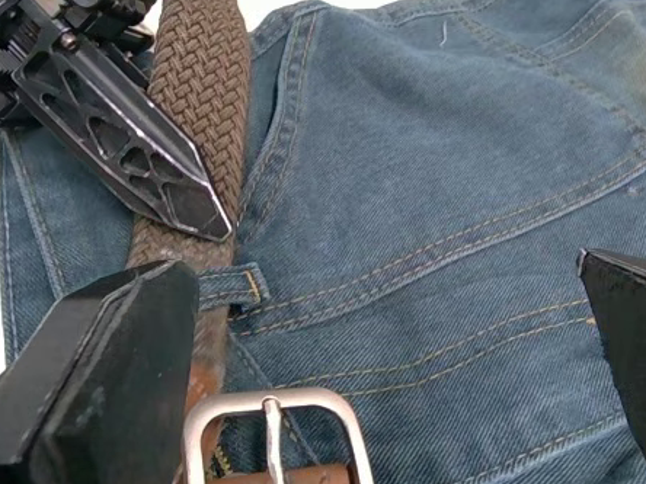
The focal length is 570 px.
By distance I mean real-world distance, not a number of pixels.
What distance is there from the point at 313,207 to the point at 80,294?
0.449 ft

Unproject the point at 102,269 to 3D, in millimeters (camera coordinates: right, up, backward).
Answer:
(-67, -8, -178)

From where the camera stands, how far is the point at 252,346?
170 mm

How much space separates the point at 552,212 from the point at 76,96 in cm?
17.4

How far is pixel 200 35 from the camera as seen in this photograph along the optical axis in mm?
174

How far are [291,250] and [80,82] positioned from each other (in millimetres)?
82

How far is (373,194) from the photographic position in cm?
22.0

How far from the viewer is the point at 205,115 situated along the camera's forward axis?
0.17 metres

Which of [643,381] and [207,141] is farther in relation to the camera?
[207,141]

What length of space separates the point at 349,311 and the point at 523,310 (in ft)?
0.19

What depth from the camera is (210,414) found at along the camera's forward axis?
125mm

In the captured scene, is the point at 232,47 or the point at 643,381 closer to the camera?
the point at 643,381

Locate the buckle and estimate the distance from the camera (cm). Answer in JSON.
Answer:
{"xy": [277, 457], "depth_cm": 12.6}

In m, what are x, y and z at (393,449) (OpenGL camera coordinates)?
(0.019, -0.055, -0.153)

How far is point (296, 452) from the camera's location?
14.1 cm

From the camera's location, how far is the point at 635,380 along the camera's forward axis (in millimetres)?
85

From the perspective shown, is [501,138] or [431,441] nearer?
[431,441]

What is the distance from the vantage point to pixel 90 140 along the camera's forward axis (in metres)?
0.17
